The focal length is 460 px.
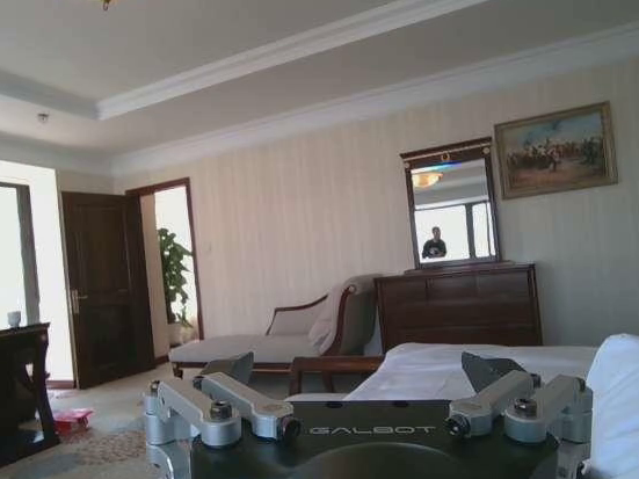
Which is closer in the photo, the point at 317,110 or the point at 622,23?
the point at 622,23

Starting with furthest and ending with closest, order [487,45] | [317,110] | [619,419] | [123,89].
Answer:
1. [317,110]
2. [123,89]
3. [487,45]
4. [619,419]

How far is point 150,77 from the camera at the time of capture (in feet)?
11.660

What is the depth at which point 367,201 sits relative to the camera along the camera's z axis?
4017 millimetres

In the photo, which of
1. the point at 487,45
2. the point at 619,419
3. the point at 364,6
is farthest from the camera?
the point at 487,45

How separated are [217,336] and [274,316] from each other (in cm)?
64.1

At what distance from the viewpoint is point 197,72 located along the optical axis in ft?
11.592

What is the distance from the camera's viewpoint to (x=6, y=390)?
2.997m

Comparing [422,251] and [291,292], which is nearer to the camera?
[422,251]

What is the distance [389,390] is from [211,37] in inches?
104.25

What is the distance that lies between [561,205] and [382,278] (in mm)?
1453

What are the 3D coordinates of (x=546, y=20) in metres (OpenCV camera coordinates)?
(1.509, -1.455, 3.015)

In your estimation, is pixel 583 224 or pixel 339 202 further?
pixel 339 202

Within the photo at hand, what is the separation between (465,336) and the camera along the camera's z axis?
3188 mm

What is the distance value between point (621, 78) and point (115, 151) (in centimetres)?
470.1

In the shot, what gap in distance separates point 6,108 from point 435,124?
3.371 m

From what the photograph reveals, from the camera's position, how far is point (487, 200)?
11.665ft

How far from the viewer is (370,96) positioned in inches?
156.99

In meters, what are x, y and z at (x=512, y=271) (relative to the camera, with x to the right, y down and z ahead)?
(1.323, 0.223, 3.083)

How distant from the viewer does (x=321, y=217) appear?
13.784ft

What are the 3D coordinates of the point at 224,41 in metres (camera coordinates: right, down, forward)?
(-0.639, -1.336, 3.135)

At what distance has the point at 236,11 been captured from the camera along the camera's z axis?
2797 millimetres

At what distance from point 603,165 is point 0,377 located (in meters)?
4.383
